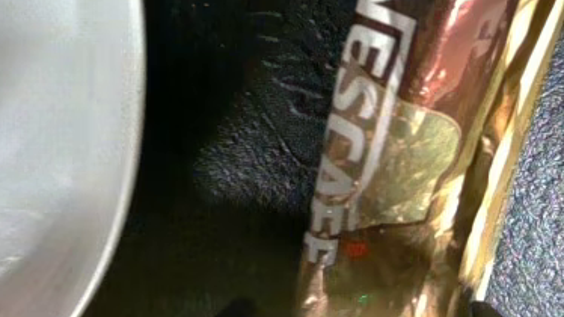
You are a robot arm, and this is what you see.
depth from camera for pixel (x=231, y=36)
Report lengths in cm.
9.1 cm
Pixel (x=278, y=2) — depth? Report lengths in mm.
87 mm
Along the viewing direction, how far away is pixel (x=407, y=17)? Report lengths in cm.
6.0 cm
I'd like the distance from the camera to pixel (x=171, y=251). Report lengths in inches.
4.3 in
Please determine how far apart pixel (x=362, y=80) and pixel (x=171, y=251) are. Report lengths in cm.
6.3 cm
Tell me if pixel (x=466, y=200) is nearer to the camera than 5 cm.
no
